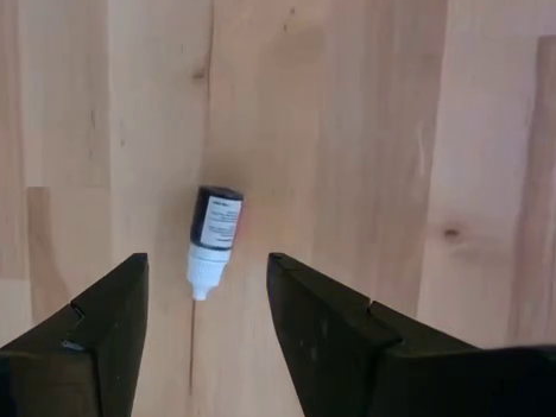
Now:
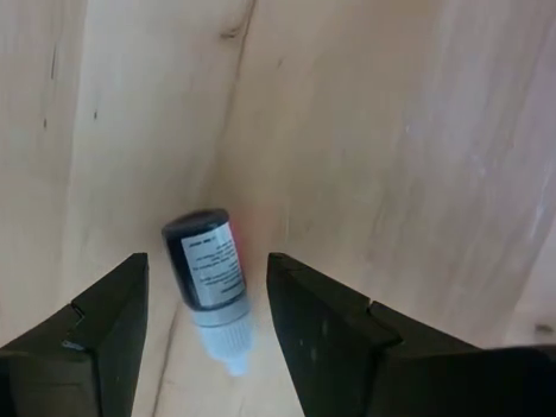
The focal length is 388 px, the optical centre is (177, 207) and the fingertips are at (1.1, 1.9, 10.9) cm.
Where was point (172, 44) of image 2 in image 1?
[164, 88]
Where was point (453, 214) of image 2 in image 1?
[366, 166]
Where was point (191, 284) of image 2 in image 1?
[201, 226]
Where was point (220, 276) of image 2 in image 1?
[221, 229]
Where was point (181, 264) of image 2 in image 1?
[201, 211]
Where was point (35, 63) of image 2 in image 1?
[80, 115]
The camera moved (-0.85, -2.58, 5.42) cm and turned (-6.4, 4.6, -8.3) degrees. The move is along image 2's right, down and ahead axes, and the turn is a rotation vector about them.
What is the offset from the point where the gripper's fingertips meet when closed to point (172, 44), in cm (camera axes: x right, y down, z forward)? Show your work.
In image 1: (164, 88)
Lens distortion: small, but there's too little parallax to triangulate reliably
Depth by eye ≈ 10.5 cm
Right of the camera = (x − centre x) × depth ÷ focal length = (172 − 177) × 10.5 ÷ 388 = -0.1 cm
Down from the camera = (y − centre y) × depth ÷ focal length = (44 − 207) × 10.5 ÷ 388 = -4.4 cm
From the fingertips = (right, down, depth) − fingertips = (-0.1, -4.4, 10.5) − (1.1, 1.9, 10.9) = (-1.2, -6.3, -0.4) cm
Is that point where the fingertips would close? no
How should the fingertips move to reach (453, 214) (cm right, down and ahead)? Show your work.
In image 1: (366, 166)
Lens distortion: small
Without the rotation = (366, 166) rotated by (6.4, -4.6, 8.3) degrees = (338, 149)
Shift in x = 338 − 453 = -115 px
Pixels from centre = 338 − 177 = 161 px
Depth = (focal length × move right − pixels from centre × move ahead) ÷ shift = (388 × (-0.85) − 161 × 5.42) ÷ (-115) = (-329.8 − 872.62) ÷ (-115) = -1202.42 ÷ (-115) = 10.5 cm
Right of the camera = (x − centre x) × depth ÷ focal length = (453 − 177) × 10.5 ÷ 388 = 7.5 cm
Down from the camera = (y − centre y) × depth ÷ focal length = (214 − 207) × 10.5 ÷ 388 = 0.2 cm
From the fingertips = (right, down, depth) − fingertips = (7.5, 0.2, 10.5) − (1.1, 1.9, 10.9) = (6.4, -1.7, -0.4) cm
Is that point where the fingertips would close? no
